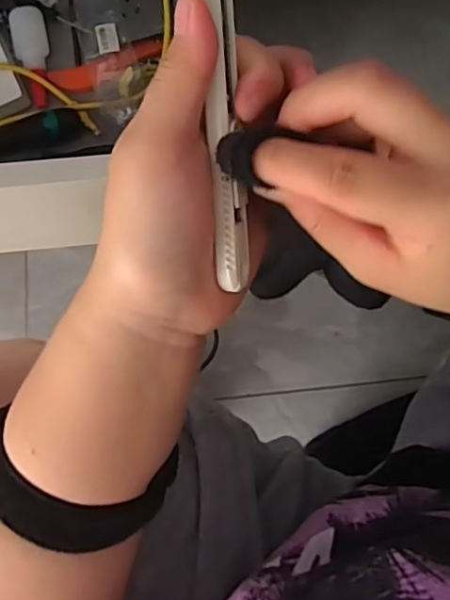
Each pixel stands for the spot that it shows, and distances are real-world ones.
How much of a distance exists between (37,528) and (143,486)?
0.04 metres

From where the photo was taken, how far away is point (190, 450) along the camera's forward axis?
36.6cm

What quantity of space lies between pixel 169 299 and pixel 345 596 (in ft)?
0.43

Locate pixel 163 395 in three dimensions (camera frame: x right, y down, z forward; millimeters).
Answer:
(-23, 34, 231)

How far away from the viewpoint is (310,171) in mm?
180

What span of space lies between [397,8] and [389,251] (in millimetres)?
769

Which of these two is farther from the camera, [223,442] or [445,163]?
[223,442]

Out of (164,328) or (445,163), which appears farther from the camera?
(164,328)

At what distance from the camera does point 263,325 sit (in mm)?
812

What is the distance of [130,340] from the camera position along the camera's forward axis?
21.2 centimetres

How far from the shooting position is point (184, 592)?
33.8cm

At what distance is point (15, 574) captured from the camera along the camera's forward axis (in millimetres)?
240

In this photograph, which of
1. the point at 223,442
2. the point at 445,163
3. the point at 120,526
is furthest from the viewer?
the point at 223,442

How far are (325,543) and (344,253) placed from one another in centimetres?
15.6

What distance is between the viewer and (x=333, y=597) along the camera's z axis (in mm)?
242

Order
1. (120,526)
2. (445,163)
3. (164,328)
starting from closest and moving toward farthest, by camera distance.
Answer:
(445,163) < (164,328) < (120,526)

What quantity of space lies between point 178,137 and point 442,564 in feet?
0.60

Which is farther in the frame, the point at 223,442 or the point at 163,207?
the point at 223,442

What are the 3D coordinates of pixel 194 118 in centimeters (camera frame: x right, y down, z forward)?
(-1.0, -6.2, 18.6)

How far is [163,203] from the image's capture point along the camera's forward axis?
18.6 cm

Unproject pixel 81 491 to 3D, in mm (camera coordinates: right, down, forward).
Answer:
(-54, 68, 233)

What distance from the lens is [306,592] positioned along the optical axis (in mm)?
245
